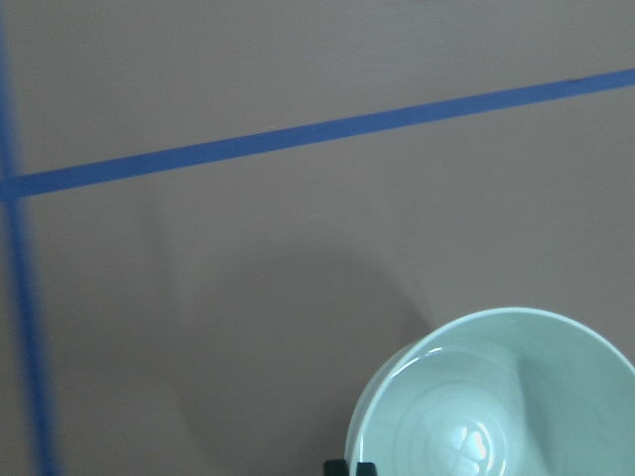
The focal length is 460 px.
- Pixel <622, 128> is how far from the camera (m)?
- 0.271 m
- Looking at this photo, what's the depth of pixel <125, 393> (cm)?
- 21.6 cm
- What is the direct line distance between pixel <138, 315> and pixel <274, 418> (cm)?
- 8.3 cm
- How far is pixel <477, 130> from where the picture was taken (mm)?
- 255 mm
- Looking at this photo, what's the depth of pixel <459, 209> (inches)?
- 9.9 in
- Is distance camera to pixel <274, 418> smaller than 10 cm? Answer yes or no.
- No
